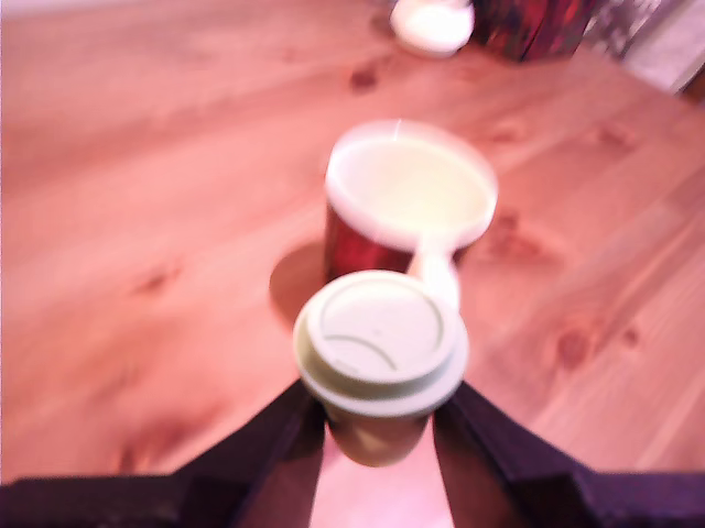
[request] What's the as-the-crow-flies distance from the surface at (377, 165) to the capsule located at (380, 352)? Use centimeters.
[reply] about 18.3 cm
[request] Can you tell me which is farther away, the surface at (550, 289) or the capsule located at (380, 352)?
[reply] the surface at (550, 289)
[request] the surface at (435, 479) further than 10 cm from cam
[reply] yes
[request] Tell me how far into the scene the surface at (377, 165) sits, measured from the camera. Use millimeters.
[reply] about 265 mm
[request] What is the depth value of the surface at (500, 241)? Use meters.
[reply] about 0.337 m
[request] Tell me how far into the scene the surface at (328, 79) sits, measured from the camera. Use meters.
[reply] about 0.437 m
